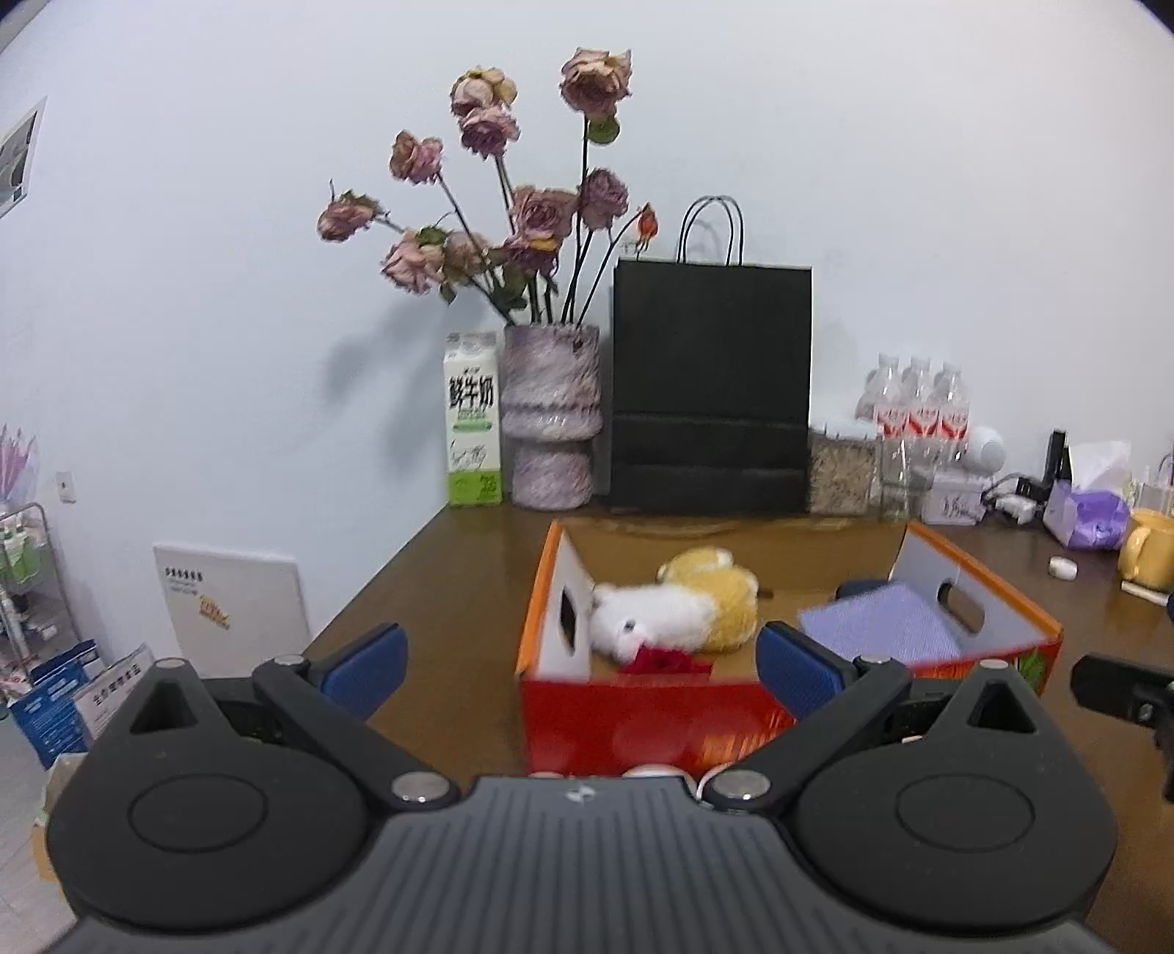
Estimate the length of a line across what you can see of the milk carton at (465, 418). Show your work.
Real size ≈ 7.1 cm
Edges: (445, 419), (498, 418)
Apparent size = √((498 − 445)² + (419 − 418)²) = 53 px
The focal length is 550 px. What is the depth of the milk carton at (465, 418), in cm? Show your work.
Distance from the camera = focal length × real size / apparent size = 550 × 7.1 / 53 = 73.7 cm
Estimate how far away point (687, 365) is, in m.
0.663
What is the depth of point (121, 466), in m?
0.909
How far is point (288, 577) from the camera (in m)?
0.920
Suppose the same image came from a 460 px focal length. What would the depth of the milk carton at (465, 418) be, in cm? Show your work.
Distance from the camera = focal length × real size / apparent size = 460 × 7.1 / 53 = 61.6 cm
